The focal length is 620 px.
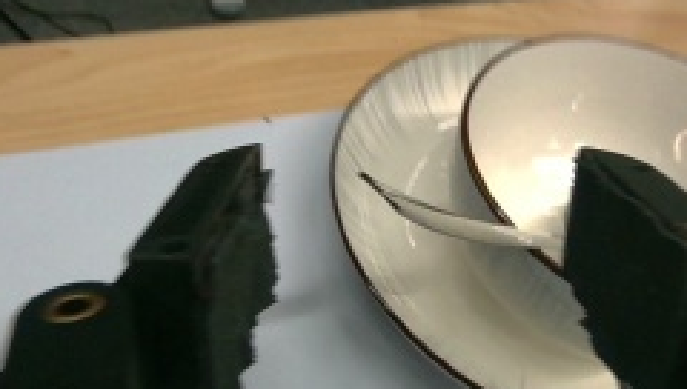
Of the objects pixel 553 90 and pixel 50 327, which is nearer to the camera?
pixel 50 327

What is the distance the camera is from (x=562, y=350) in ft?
0.64

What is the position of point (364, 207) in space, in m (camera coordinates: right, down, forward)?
(0.008, 0.005, 0.226)

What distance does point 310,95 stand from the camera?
0.32 m

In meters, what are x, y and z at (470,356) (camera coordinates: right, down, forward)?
(0.042, 0.053, 0.204)

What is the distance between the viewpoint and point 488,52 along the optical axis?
0.28 m

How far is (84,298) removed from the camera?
0.224 ft

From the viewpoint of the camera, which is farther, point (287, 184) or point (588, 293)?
point (287, 184)

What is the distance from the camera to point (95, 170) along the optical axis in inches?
9.86

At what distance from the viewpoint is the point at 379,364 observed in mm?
211

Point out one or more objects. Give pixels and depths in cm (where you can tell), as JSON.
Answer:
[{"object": "matching saucer", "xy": [399, 247], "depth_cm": 22.7}, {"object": "cream bowl", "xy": [671, 138], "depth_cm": 22.0}, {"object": "pale spoon", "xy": [442, 218]}]

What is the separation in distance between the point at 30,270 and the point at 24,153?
3.12 inches

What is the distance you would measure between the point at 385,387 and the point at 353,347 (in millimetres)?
17

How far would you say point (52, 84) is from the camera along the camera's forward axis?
0.999ft

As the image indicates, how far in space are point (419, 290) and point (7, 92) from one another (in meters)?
0.22

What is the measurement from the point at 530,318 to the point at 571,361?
0.04 m

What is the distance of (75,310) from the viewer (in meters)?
0.07

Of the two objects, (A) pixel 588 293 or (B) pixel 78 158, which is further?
(B) pixel 78 158
